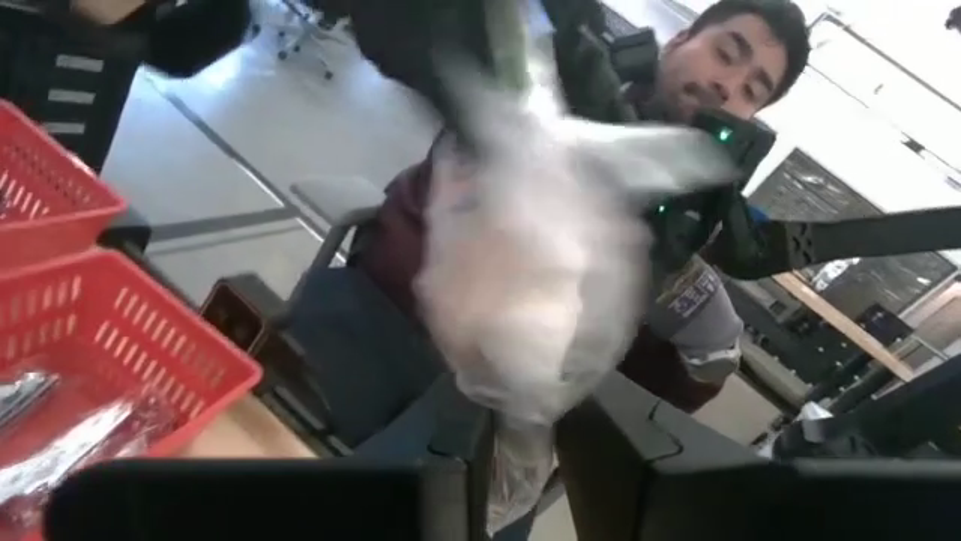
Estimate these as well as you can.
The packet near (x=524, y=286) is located 4 cm from the end effector's fingertips.
